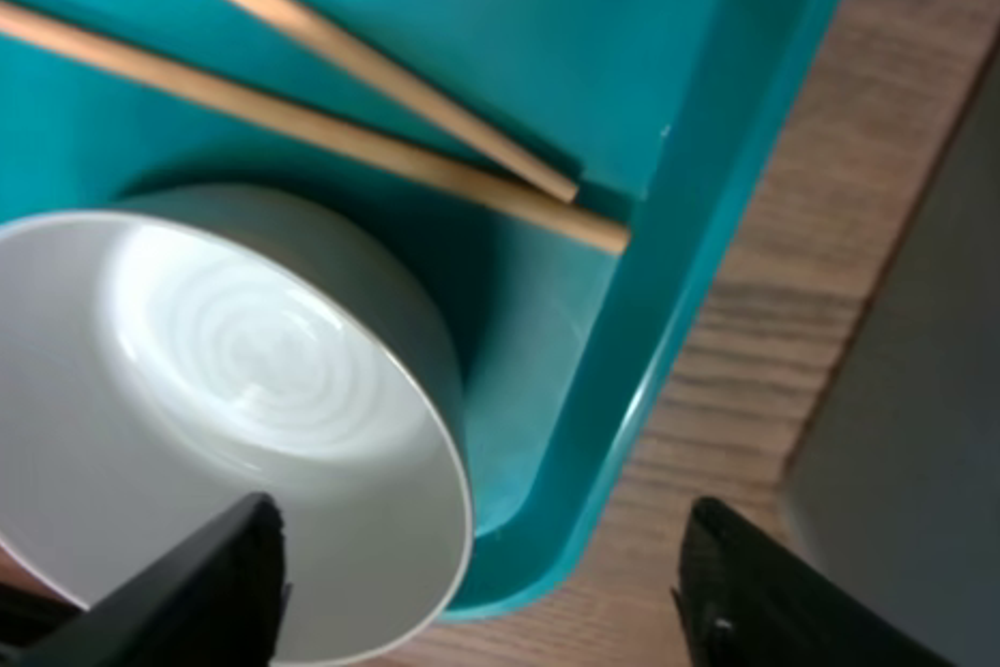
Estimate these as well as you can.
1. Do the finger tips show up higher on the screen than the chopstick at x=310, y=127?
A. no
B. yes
A
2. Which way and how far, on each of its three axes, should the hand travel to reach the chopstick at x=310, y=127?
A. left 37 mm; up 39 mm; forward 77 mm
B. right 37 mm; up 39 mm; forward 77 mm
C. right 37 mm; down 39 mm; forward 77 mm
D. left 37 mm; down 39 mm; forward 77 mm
A
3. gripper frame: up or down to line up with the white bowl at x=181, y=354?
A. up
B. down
B
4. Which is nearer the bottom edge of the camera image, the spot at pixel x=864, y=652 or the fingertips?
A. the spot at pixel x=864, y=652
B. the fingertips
A
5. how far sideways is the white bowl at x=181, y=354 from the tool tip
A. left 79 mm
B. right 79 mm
A
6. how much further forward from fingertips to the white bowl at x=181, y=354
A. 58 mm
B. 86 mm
B
